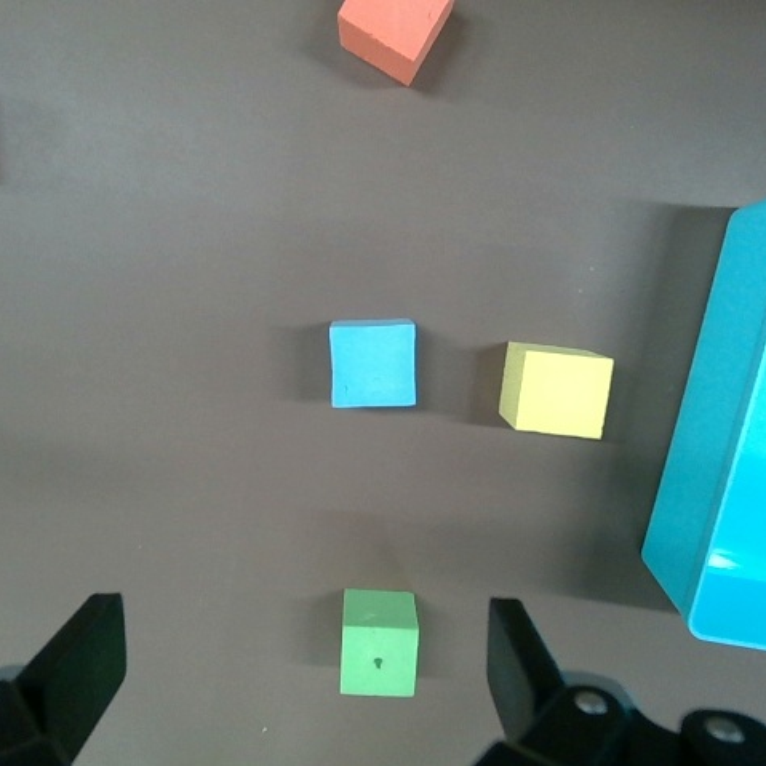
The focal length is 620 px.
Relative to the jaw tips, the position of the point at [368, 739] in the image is lower.
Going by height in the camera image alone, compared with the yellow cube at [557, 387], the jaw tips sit lower.
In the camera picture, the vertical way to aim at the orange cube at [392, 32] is up.
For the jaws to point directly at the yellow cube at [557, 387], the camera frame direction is up.
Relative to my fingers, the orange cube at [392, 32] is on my right.
